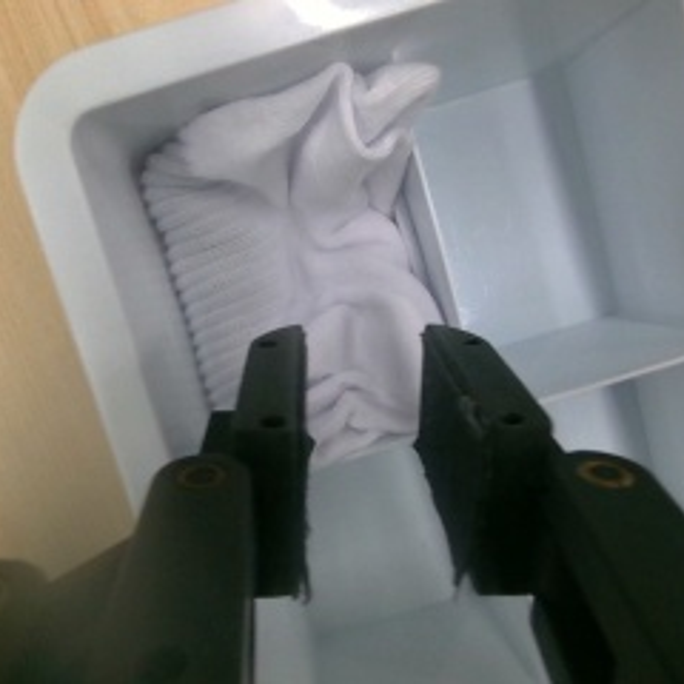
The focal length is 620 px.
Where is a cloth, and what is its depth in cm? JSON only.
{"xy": [306, 243], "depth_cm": 14.5}
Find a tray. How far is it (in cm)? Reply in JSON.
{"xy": [61, 215], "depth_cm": 9.7}
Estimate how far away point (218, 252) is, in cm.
13.3
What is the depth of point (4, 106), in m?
0.171
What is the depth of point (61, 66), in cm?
9.5
